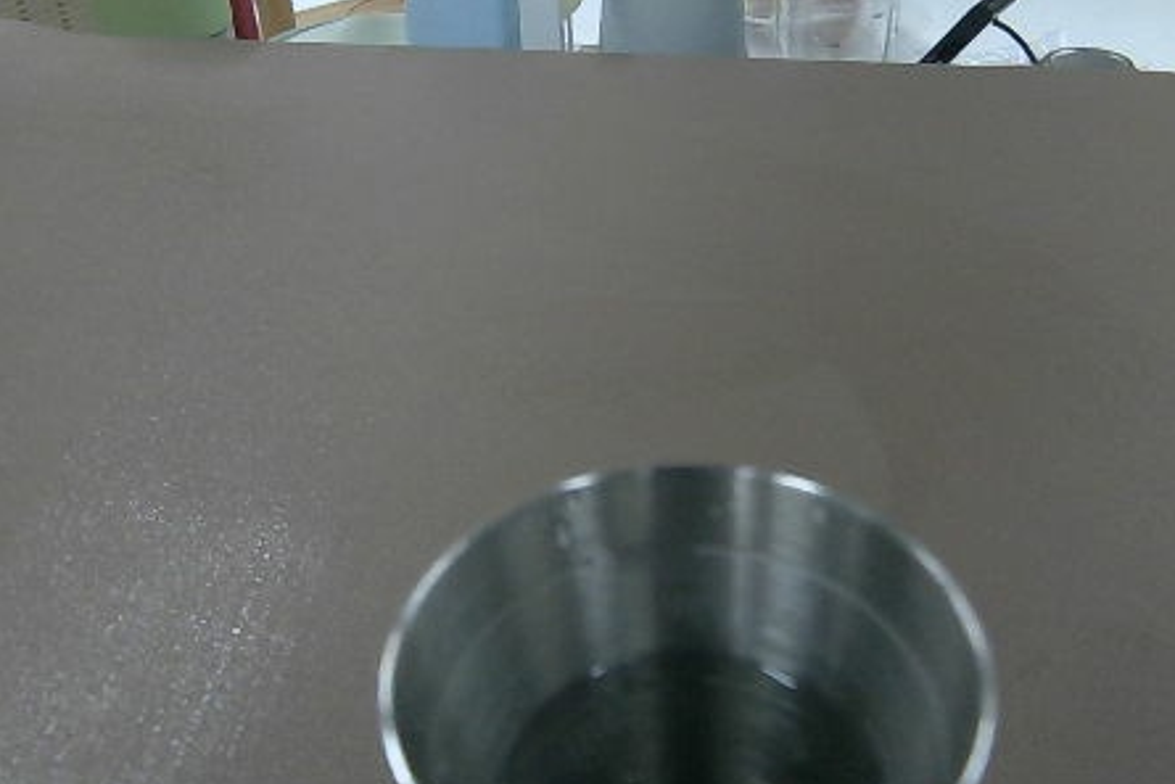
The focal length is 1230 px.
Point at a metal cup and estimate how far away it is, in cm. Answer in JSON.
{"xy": [690, 692], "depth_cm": 12.2}
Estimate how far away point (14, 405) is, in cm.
33.3
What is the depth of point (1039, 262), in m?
0.378
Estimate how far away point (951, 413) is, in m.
0.314
